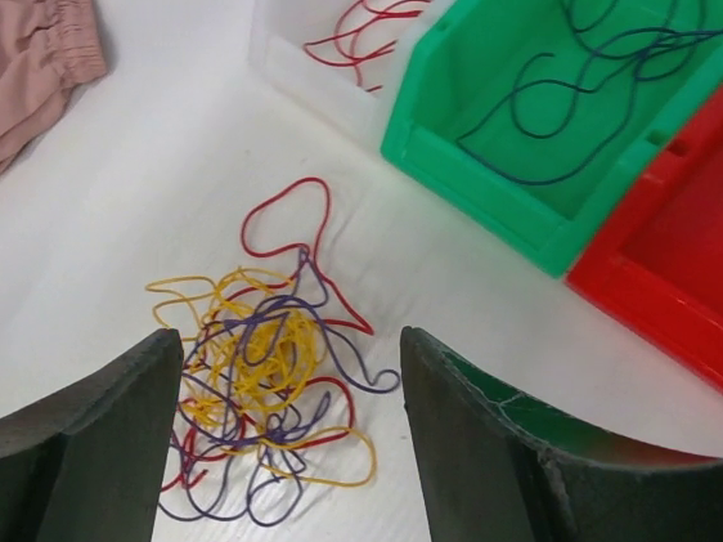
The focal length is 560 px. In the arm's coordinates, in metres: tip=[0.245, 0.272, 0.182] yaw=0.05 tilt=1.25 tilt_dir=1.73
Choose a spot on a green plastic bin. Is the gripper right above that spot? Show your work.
Green plastic bin: pixel (506, 25)
Going straight down, the gripper lands at: (395, 407)
Gap right in the picture: about 0.082 m
Gap up in the picture: about 0.197 m
Picture right, in the arm's axes = (cos(yaw), sin(yaw)) = (cos(0.05), sin(0.05)) = (0.999, 0.050)
Picture up, in the arm's axes = (-sin(yaw), cos(yaw)) = (-0.050, 0.999)
Move = gap right * picture right + gap up * picture up = 0.082 * (0.999, 0.050) + 0.197 * (-0.050, 0.999) = (0.072, 0.201) m
Goal = tip + move = (0.245, 0.272) + (0.072, 0.201) = (0.317, 0.473) m
Length of the move = sqrt(0.072^2 + 0.201^2) = 0.214 m
Lined up (within 0.02 m)? 0.214 >= 0.02, so no
